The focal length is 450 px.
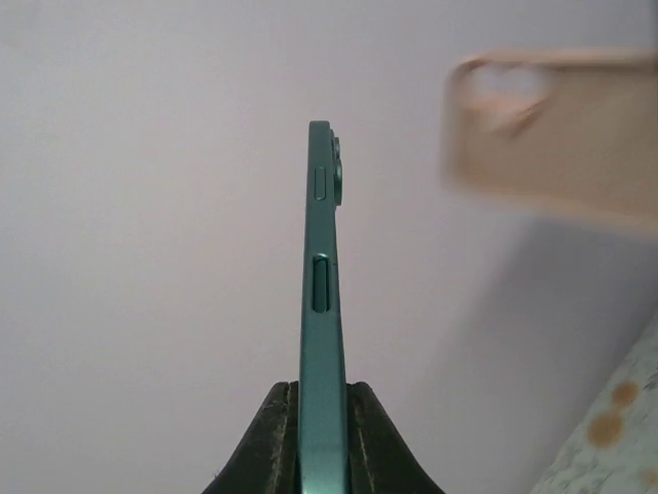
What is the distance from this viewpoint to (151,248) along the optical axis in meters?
0.447

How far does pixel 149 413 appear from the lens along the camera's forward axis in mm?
445

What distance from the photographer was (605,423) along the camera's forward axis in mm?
442

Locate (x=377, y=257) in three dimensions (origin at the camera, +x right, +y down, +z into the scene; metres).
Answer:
(0.049, 0.011, 0.455)

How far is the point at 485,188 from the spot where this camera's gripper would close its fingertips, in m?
0.184

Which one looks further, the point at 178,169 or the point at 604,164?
the point at 178,169

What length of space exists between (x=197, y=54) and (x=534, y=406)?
0.504 m

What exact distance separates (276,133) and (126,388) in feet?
0.988

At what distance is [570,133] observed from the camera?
0.215 metres

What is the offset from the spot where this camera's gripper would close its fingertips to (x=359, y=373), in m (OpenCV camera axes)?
(0.032, 0.094, 0.359)

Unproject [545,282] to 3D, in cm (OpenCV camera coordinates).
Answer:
(22.6, 3.7, 47.3)

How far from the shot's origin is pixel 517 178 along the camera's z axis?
234 millimetres

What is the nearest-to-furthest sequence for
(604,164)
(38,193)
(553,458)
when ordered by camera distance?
1. (604,164)
2. (38,193)
3. (553,458)

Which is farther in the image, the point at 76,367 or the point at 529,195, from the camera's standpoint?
the point at 76,367

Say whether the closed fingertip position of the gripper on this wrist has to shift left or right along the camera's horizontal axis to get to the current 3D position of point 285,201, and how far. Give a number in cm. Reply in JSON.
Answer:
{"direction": "left", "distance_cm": 4.3}

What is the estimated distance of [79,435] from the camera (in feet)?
1.449

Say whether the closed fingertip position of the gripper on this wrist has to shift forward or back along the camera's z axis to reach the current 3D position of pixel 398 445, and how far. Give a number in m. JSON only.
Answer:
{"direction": "back", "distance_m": 0.030}

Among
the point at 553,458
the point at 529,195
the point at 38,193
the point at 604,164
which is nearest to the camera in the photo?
the point at 604,164

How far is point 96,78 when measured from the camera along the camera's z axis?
441 millimetres

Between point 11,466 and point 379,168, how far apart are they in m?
0.482

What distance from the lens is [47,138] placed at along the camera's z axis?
1.441ft

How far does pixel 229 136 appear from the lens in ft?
1.477

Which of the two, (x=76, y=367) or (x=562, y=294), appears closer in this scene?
(x=76, y=367)

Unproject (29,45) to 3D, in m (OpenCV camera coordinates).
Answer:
(-0.306, -0.205, 0.437)

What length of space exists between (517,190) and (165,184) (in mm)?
342

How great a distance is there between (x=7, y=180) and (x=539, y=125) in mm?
481

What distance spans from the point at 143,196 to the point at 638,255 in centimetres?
52.5
